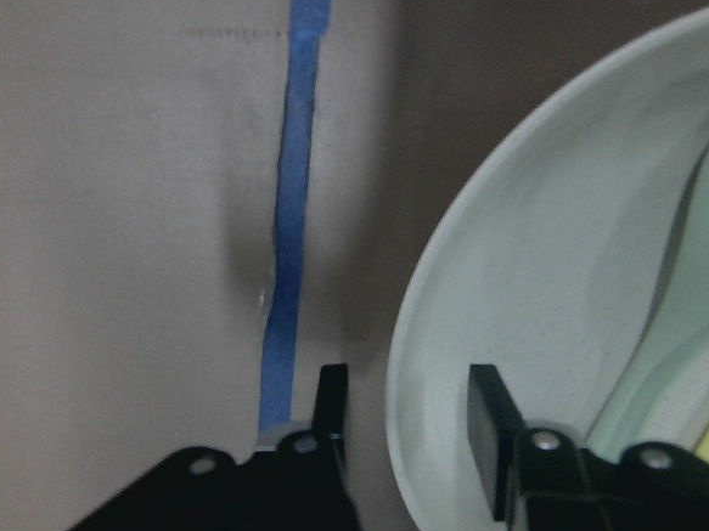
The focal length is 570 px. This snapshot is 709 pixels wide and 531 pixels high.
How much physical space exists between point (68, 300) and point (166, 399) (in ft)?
0.146

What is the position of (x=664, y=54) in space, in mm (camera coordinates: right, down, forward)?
(73, -50, 132)

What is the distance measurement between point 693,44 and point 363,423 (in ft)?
0.482

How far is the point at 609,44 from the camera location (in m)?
0.153

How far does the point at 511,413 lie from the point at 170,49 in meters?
0.127

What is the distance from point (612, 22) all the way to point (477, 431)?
0.378 feet

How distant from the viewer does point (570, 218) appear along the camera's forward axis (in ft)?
0.538

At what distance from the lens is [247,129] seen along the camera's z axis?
160 millimetres

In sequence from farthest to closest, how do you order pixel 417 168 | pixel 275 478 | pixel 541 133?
pixel 417 168, pixel 541 133, pixel 275 478

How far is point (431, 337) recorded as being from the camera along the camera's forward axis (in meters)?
0.173

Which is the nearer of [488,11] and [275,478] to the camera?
[275,478]

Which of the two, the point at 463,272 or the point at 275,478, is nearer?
the point at 275,478

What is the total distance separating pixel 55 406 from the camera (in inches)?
7.55

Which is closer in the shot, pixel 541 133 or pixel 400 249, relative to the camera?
pixel 541 133

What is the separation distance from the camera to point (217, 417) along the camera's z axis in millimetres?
195

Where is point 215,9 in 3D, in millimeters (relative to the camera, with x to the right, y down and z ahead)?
(-36, -67, 149)

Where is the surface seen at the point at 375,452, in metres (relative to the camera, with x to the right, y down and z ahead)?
(0.007, 0.066, 0.201)

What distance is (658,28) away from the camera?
152 mm

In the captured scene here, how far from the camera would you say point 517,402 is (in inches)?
5.10

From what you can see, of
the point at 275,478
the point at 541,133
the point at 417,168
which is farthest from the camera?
the point at 417,168

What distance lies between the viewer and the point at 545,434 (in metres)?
0.116

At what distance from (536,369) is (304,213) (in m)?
0.087

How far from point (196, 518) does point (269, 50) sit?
0.377ft
